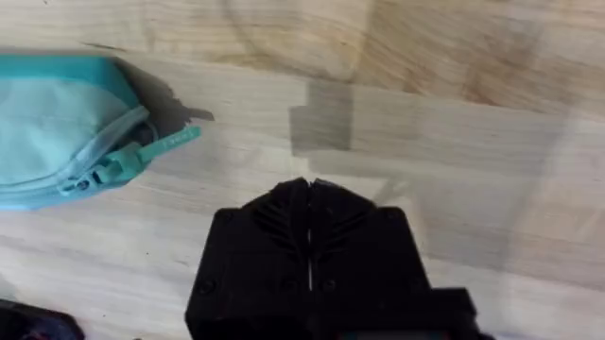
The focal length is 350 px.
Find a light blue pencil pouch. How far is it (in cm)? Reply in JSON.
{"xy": [74, 152], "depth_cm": 18.8}
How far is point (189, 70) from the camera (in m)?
0.21
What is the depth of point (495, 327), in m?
0.32
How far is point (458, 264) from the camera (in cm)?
27.7
